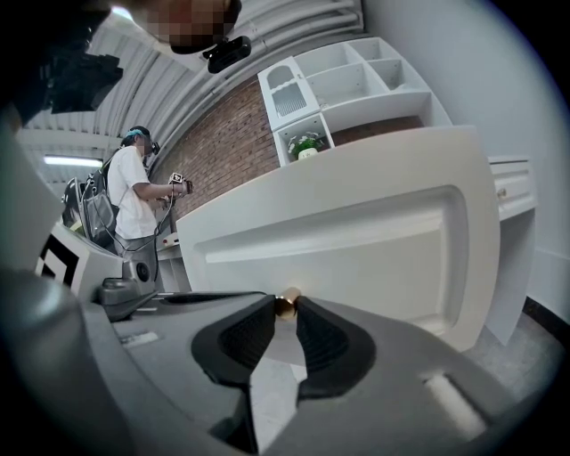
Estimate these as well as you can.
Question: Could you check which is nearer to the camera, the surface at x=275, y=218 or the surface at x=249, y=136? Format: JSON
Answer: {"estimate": "surface at x=275, y=218"}

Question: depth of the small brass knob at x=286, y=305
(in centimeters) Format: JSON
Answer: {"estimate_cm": 10.1}

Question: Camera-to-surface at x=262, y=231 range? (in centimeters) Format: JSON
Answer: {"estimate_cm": 11.7}

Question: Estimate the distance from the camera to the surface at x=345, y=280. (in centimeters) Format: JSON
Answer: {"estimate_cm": 9.9}

